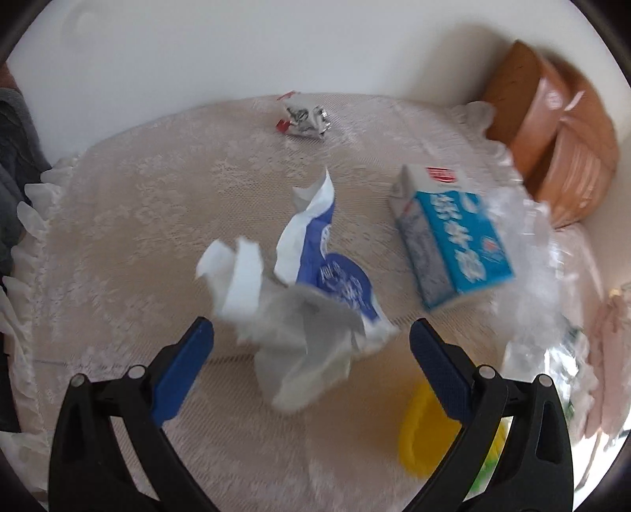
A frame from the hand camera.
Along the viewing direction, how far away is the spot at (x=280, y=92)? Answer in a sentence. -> It's about 26.3 cm away.
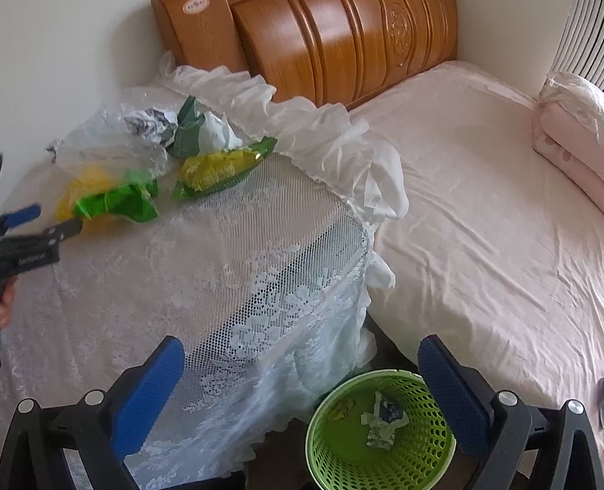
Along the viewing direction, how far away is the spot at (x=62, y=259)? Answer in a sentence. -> It's about 25.6 cm away.
